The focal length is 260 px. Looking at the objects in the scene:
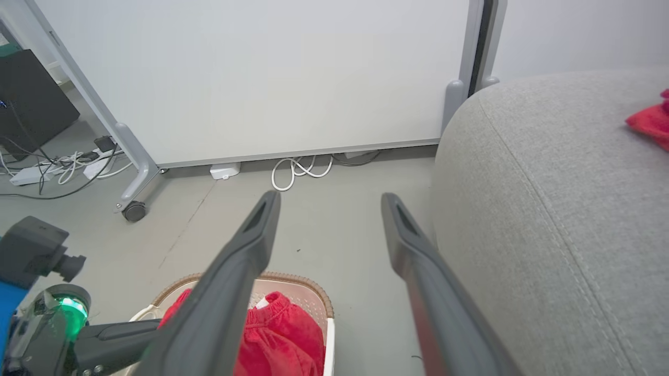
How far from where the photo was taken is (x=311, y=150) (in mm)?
771

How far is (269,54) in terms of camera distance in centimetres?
59.3

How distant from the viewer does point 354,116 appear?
0.69 m

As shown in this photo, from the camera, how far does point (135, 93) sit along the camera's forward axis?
26.87 inches

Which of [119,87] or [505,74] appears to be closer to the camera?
[505,74]

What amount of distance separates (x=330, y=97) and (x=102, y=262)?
29.84 inches

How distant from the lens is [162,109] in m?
0.71

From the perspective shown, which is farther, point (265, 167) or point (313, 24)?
point (265, 167)

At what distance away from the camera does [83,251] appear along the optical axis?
70.9 cm

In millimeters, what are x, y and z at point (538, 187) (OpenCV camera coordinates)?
(174, 0, 210)

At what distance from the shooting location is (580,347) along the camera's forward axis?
139 millimetres

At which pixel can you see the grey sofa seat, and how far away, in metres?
(549,209), 0.193 metres

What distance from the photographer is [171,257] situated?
65.1 cm

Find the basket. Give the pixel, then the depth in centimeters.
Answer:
(313,284), 37.0 centimeters

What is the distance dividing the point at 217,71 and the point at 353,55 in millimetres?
339

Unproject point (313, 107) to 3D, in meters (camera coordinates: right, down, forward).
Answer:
(-0.049, -0.210, 0.676)

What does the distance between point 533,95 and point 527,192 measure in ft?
0.51

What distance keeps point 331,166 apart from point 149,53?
559 mm

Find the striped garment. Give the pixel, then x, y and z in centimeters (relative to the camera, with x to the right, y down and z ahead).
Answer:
(283, 340), at (-7.4, 23.2, 38.1)

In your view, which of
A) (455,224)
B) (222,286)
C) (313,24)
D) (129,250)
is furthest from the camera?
(129,250)
